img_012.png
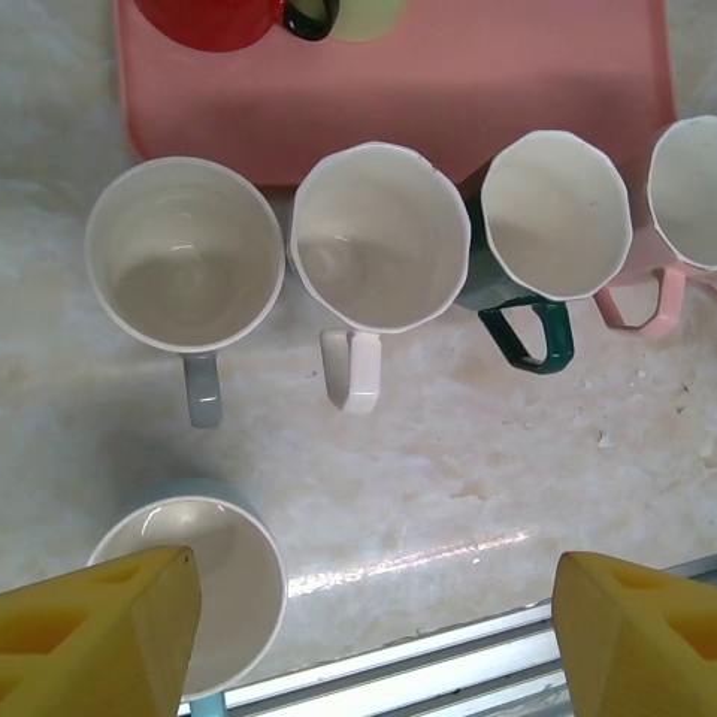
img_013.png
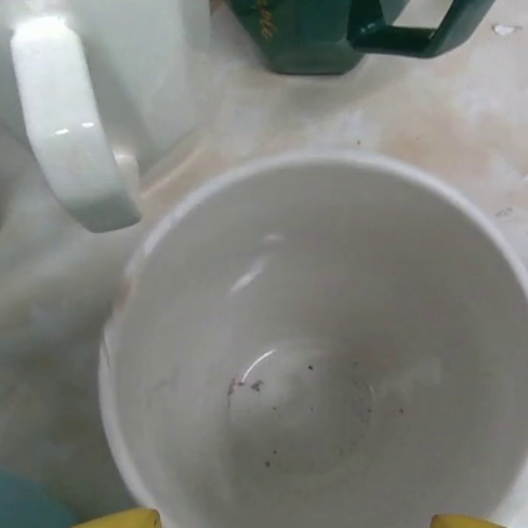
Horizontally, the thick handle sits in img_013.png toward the left.
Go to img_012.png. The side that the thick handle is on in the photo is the right.
